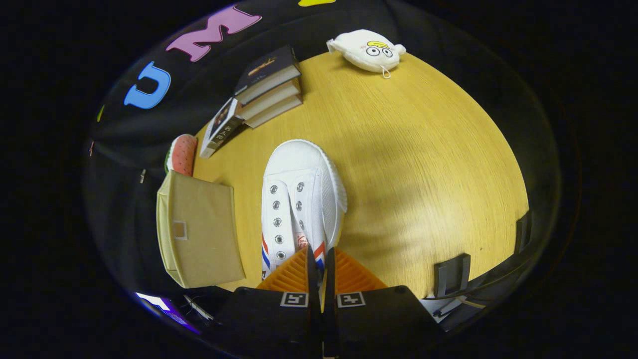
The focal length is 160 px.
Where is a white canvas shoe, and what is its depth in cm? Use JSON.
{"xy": [304, 200], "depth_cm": 14.3}
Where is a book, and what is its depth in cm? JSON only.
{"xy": [273, 69], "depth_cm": 26.1}
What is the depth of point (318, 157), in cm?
15.2
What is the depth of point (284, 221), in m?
0.143
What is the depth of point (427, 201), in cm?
20.0
